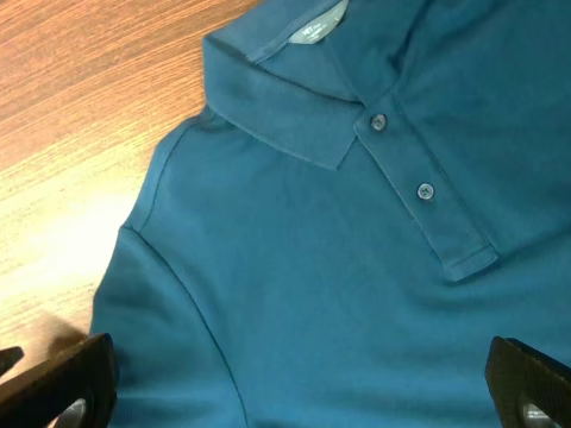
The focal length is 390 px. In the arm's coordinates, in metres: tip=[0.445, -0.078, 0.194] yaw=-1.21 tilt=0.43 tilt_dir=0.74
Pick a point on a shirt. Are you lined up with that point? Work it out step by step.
Shirt: at (352, 239)
Spot straight below the gripper: (356, 251)
Error right in the image ≈ -0.003 m
Error up in the image ≈ 0.009 m
Image right, in the arm's axes = (cos(yaw), sin(yaw)) = (cos(-1.21), sin(-1.21)) = (0.353, -0.936)
Image up, in the arm's axes = (-sin(yaw), cos(yaw)) = (0.936, 0.353)
Move = error right * image right + error up * image up = -0.003 * (0.353, -0.936) + 0.009 * (0.936, 0.353) = (0.007, 0.006) m
Goal = tip + move = (0.445, -0.078) + (0.007, 0.006) = (0.452, -0.072) m
Length of the move = sqrt(0.007^2 + 0.006^2) = 0.009 m
Lined up (within 0.02 m)? 0.009 < 0.02, so yes
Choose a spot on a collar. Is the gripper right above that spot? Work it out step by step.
Collar: at (299, 119)
Spot straight below the gripper: (356, 251)
Error right in the image ≈ -0.045 m
Error up in the image ≈ 0.101 m
Image right, in the arm's axes = (cos(yaw), sin(yaw)) = (cos(-1.21), sin(-1.21)) = (0.353, -0.936)
Image up, in the arm's axes = (-sin(yaw), cos(yaw)) = (0.936, 0.353)
Move = error right * image right + error up * image up = -0.045 * (0.353, -0.936) + 0.101 * (0.936, 0.353) = (0.079, 0.078) m
Goal = tip + move = (0.445, -0.078) + (0.079, 0.078) = (0.524, 0.000) m
Length of the move = sqrt(0.079^2 + 0.078^2) = 0.111 m
Lined up (within 0.02 m)? 0.111 >= 0.02, so no
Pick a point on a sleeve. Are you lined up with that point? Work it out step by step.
Sleeve: at (177, 391)
Spot straight below the gripper: (356, 251)
Error right in the image ≈ -0.151 m
Error up in the image ≈ -0.127 m
Image right, in the arm's axes = (cos(yaw), sin(yaw)) = (cos(-1.21), sin(-1.21)) = (0.353, -0.936)
Image up, in the arm's axes = (-sin(yaw), cos(yaw)) = (0.936, 0.353)
Move = error right * image right + error up * image up = -0.151 * (0.353, -0.936) + (-0.127) * (0.936, 0.353) = (-0.172, 0.097) m
Goal = tip + move = (0.445, -0.078) + (-0.172, 0.097) = (0.273, 0.019) m
Length of the move = sqrt((-0.172)^2 + 0.097^2) = 0.197 m
Lined up (within 0.02 m)? 0.197 >= 0.02, so no
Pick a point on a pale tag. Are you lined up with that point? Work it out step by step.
Pale tag: at (318, 29)
Spot straight below the gripper: (356, 251)
Error right in the image ≈ -0.030 m
Error up in the image ≈ 0.167 m
Image right, in the arm's axes = (cos(yaw), sin(yaw)) = (cos(-1.21), sin(-1.21)) = (0.353, -0.936)
Image up, in the arm's axes = (-sin(yaw), cos(yaw)) = (0.936, 0.353)
Move = error right * image right + error up * image up = -0.030 * (0.353, -0.936) + 0.167 * (0.936, 0.353) = (0.146, 0.087) m
Goal = tip + move = (0.445, -0.078) + (0.146, 0.087) = (0.591, 0.009) m
Length of the move = sqrt(0.146^2 + 0.087^2) = 0.170 m
Lined up (within 0.02 m)? 0.170 >= 0.02, so no
